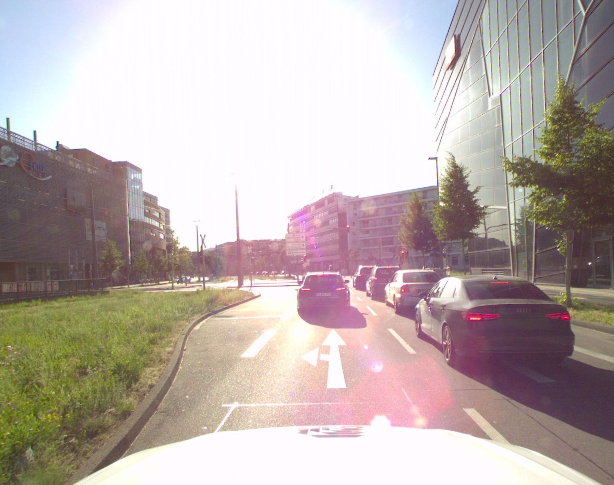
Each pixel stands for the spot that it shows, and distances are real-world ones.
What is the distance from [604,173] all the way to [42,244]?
75257 mm

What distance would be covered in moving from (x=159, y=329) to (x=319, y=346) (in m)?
4.35

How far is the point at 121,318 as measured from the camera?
12.1 metres

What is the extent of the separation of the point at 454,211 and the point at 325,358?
1673cm

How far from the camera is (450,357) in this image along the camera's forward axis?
20.1ft

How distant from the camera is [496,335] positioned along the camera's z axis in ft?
16.2

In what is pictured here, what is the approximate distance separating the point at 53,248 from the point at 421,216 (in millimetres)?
63007

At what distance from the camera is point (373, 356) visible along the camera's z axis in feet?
21.9

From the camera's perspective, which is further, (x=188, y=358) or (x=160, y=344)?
(x=160, y=344)

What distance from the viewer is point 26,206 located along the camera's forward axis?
63598mm

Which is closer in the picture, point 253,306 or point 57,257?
point 253,306

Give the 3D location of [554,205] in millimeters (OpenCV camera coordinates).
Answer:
(7187, -1029, 11490)

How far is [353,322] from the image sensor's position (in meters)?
11.1

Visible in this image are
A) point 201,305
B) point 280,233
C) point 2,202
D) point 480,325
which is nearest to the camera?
point 480,325

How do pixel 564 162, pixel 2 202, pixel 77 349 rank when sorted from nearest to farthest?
pixel 77 349 < pixel 564 162 < pixel 2 202

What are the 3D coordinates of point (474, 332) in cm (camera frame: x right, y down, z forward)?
(236, 125, 553)

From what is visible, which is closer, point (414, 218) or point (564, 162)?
point (564, 162)

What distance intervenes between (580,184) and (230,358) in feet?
34.6

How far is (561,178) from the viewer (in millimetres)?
11344

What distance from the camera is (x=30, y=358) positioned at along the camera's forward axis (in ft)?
23.1

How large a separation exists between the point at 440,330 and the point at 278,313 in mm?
7877

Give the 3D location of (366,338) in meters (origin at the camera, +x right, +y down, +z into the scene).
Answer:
(1.28, 2.03, 8.44)

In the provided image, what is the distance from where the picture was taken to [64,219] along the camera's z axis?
7217 cm
